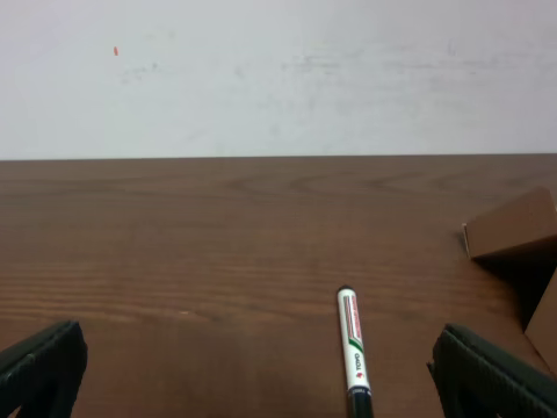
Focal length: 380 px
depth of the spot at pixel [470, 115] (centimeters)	58.1
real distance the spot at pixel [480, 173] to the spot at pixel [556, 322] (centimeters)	34.0
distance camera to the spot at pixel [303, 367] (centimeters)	28.3
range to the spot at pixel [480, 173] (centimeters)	56.9
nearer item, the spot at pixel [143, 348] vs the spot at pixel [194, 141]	spot at pixel [143, 348]
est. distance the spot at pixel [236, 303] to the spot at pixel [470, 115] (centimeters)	46.4
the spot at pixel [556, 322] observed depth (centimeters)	27.2
